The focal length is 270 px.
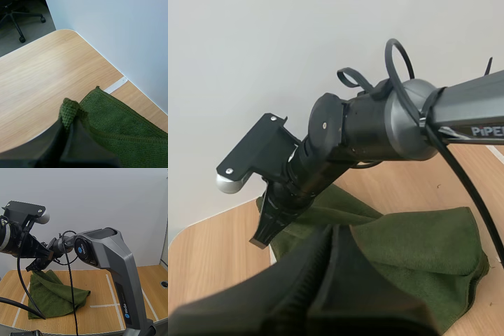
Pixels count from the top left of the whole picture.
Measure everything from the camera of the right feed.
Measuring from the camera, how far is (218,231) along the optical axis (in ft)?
1.847

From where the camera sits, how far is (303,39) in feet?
1.282

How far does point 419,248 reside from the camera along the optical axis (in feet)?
1.302

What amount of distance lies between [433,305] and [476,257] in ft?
0.292

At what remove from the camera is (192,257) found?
542 mm

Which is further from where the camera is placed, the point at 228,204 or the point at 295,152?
the point at 228,204

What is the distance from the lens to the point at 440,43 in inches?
17.37

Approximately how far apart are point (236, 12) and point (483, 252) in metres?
0.454

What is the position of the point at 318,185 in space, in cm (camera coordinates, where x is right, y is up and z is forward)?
(-1.9, -1.9, 30.5)

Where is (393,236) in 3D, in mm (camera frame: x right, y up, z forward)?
(90, -108, 420)

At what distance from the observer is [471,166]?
1.552 feet

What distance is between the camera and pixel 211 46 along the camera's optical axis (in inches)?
14.56

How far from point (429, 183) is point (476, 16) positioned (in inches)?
11.43

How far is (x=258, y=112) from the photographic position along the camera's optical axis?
1.492 feet

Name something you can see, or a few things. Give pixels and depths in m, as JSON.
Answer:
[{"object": "towel", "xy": [428, 242], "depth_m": 0.399}]

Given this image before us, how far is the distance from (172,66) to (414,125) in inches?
13.50

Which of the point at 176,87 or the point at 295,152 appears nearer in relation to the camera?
the point at 295,152

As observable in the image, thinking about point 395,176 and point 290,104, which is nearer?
point 290,104
